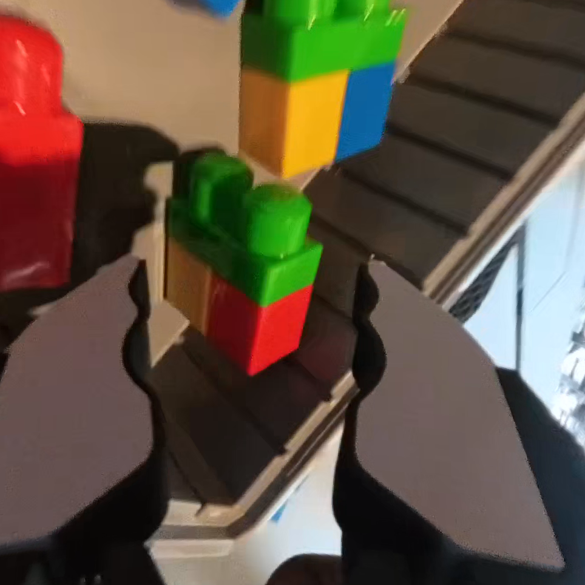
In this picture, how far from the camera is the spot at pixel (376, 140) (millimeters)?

240

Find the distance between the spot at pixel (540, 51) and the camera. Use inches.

10

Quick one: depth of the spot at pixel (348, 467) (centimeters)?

7

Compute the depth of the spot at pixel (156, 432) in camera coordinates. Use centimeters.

7

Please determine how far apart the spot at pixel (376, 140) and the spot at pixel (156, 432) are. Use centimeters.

20

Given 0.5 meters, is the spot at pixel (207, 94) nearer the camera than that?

yes

